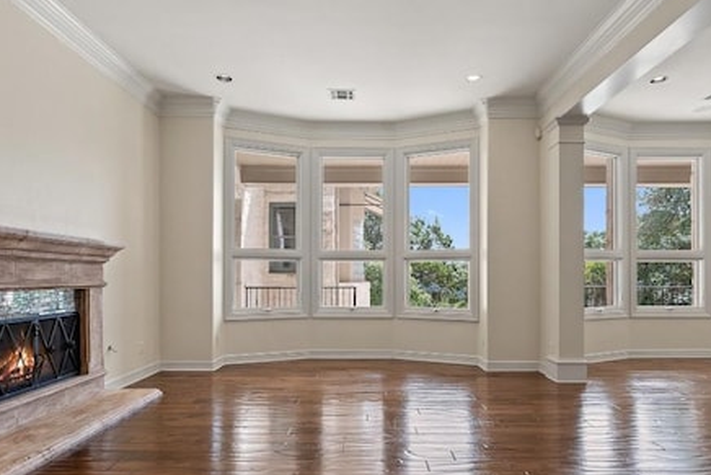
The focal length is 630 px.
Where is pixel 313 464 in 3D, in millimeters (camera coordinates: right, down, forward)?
(-221, 1208, 3308)

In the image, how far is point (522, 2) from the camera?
4.28 m

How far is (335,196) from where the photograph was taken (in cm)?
782

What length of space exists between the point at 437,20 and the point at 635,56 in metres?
1.36

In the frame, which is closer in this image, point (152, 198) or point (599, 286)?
point (152, 198)

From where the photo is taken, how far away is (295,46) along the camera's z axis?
5.10 metres

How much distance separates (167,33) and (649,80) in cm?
442

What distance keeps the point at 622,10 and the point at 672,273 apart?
15.2ft

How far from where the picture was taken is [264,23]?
15.2ft

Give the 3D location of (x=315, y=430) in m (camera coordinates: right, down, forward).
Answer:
(-0.26, 1.25, 4.05)

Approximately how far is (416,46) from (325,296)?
139 inches

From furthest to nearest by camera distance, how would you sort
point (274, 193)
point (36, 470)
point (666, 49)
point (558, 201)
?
point (274, 193) → point (558, 201) → point (666, 49) → point (36, 470)

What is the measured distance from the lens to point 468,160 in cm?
735

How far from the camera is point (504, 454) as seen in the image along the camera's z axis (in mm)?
3467

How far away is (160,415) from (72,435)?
33.5 inches

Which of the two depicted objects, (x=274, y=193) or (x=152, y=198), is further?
(x=274, y=193)

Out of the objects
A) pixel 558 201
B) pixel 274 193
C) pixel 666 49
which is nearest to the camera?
pixel 666 49

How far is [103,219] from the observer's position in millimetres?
5283

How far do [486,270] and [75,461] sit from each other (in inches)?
176

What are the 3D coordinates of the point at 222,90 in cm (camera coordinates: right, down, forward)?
(-132, -145, 637)

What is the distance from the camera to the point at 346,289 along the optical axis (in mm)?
7726

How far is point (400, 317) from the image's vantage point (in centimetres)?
759

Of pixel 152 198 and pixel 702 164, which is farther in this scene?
pixel 702 164
